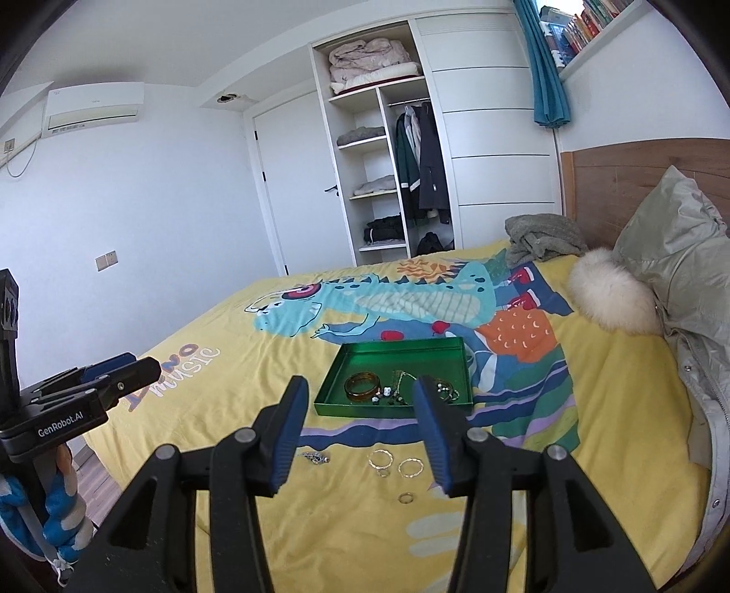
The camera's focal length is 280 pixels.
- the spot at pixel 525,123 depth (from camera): 1.179 metres
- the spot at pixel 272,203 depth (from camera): 2.633 metres
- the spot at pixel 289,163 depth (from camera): 2.375 metres
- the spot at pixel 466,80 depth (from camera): 1.179 metres
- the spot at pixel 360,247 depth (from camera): 2.016 metres
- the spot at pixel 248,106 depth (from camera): 2.161 metres
